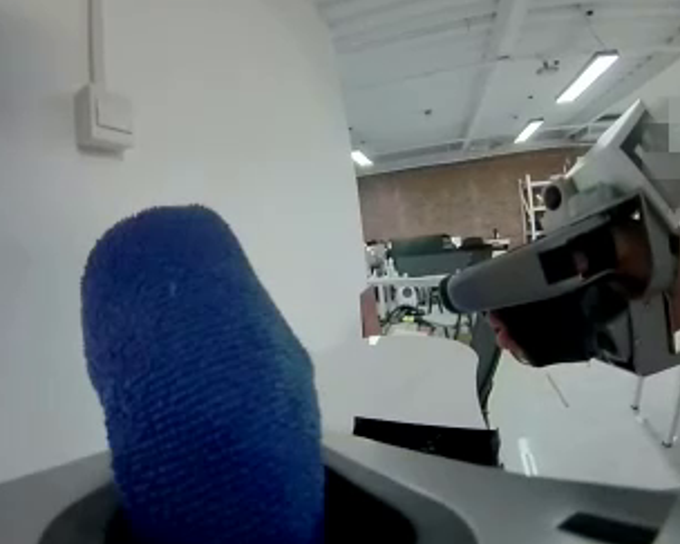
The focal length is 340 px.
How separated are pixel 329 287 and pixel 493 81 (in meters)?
3.050

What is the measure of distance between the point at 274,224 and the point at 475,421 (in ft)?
2.327

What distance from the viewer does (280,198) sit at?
1037mm

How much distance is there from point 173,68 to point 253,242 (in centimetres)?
45.9

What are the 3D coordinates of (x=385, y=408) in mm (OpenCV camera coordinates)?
(108, 293, 726)

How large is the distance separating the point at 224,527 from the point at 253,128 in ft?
3.207

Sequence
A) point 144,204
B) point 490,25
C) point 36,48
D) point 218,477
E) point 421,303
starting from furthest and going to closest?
point 421,303, point 490,25, point 144,204, point 36,48, point 218,477

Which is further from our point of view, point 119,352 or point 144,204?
point 144,204

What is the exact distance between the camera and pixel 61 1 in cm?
30.1

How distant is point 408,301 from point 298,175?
2988 mm

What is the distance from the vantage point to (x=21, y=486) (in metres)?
0.049

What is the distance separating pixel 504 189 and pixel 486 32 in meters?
3.812

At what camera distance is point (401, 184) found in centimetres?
616.2

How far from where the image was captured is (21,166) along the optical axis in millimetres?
273

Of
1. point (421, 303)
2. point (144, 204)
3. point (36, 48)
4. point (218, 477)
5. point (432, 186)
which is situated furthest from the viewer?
point (432, 186)

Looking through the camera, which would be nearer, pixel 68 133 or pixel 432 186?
pixel 68 133

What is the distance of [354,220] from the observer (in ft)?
6.917

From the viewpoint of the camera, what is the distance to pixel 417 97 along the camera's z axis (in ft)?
11.413

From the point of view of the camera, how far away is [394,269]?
4047 mm

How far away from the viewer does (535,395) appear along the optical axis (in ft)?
8.866

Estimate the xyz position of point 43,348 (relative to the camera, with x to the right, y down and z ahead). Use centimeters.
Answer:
(-34.9, 9.8, 29.9)

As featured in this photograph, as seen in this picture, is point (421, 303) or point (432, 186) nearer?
point (421, 303)

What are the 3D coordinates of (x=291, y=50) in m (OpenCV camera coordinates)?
(-0.156, -0.939, 1.279)
